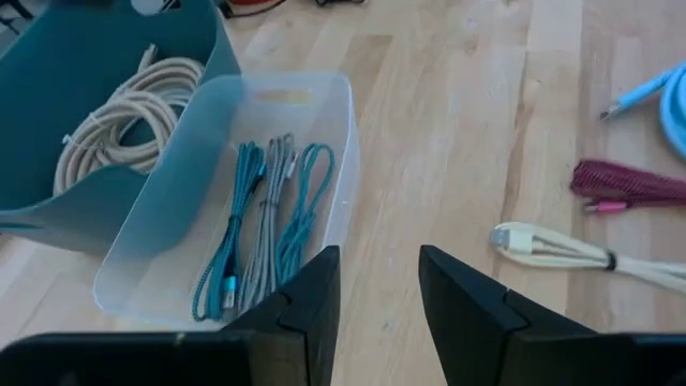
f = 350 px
greater camera distance (point column 297, row 286, point column 384, row 357): point column 384, row 357
depth of point column 135, row 197: 27 cm
point column 29, row 172 farther than point column 48, row 224 by: 10 cm
range to point column 583, row 287: 23 cm
Distance (point column 135, row 197, point column 384, row 357): 22 cm
point column 384, row 145 camera distance: 32 cm
point-to-point distance point column 583, row 287–point column 297, row 286: 23 cm
dist point column 384, row 145 to point column 48, row 224: 27 cm
